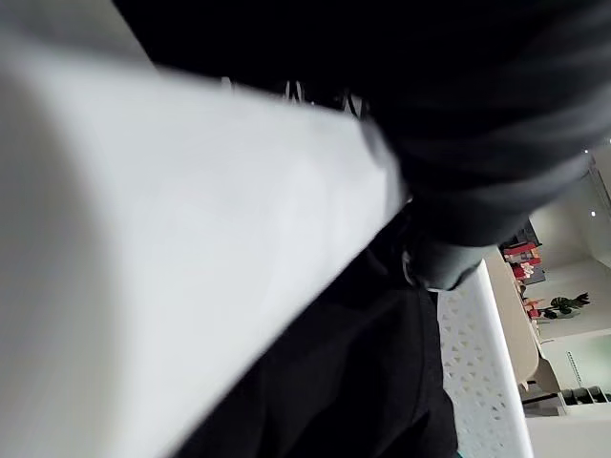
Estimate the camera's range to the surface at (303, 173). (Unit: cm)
Around 8.5 cm.
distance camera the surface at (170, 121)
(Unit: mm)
About 83 mm from the camera.
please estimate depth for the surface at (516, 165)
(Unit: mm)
Roughly 75 mm.
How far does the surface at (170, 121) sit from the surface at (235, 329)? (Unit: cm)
Somewhere around 6.2 cm.
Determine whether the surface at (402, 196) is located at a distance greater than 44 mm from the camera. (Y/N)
Y.
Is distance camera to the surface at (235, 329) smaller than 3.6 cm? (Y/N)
N.
